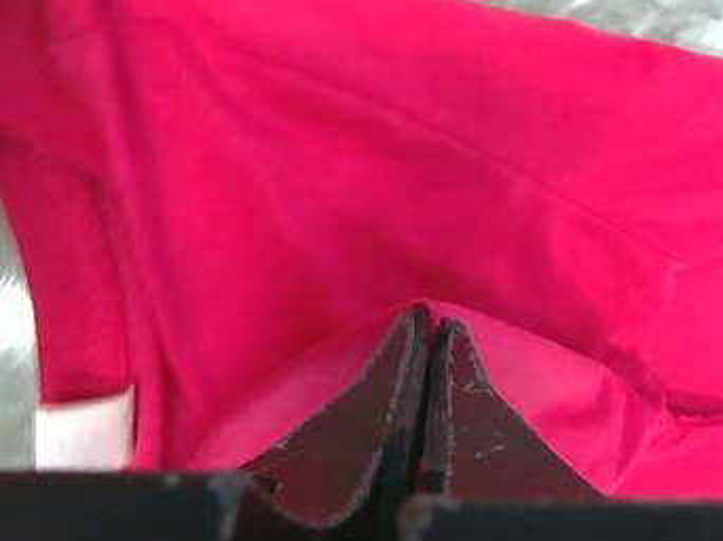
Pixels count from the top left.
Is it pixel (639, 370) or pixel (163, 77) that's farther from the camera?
pixel (639, 370)
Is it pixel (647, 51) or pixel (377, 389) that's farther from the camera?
pixel (647, 51)
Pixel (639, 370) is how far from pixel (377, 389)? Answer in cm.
21.5
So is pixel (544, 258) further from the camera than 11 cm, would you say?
yes
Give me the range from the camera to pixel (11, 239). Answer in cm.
25.3
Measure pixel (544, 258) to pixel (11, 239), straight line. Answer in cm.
16.5
